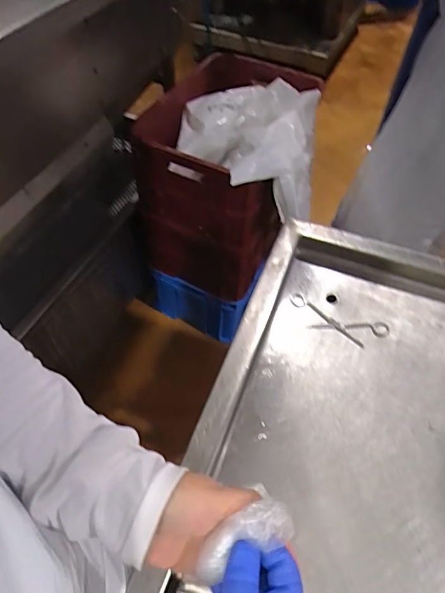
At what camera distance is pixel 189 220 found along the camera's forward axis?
3.778ft

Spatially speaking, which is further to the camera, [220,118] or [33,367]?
[220,118]

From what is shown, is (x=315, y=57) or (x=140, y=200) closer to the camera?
(x=140, y=200)

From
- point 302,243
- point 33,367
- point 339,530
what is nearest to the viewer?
point 33,367

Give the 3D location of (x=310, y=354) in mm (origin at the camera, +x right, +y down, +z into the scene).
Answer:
(134, 89, 652)

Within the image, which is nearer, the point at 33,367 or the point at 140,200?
the point at 33,367

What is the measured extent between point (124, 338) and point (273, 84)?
947 mm

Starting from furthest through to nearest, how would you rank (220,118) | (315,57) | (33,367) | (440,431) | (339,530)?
(315,57) > (220,118) > (440,431) > (339,530) > (33,367)

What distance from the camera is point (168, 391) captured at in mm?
1490

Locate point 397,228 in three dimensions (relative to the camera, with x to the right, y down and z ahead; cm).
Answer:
(45.9, -17.8, 112.0)

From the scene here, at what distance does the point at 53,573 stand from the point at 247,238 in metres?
0.937

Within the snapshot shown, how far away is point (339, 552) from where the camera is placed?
0.512m

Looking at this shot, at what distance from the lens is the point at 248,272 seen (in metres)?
1.248

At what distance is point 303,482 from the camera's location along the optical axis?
555 mm

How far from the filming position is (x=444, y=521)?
0.533 m

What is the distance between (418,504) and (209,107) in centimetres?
102.0

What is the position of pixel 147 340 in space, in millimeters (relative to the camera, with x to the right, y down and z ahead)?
(-271, 159, 1550)

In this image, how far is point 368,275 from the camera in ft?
2.442

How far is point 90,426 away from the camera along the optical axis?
0.324 m

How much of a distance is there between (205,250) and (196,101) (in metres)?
0.418

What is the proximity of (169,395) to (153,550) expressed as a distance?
47.01 inches

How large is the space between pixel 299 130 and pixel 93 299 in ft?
2.565

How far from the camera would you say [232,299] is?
1.337 metres
